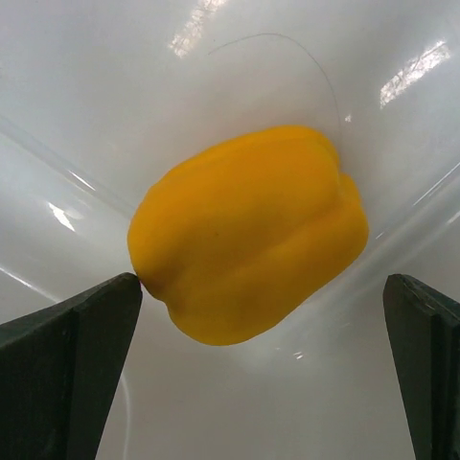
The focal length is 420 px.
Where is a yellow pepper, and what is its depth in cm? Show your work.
Position in the image: (248, 230)
Opposite edges: (154, 296), (338, 165)
Span in pixels = √((338 - 154)² + (296 - 165)²) = 226 px
Real span ≈ 8.0 cm
Distance from the camera = focal length · real span / span in pixels = 420 · 8.0 / 226 = 14.9 cm
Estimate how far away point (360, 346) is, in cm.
24.0
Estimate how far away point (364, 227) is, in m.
0.155
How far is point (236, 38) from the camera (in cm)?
16.4
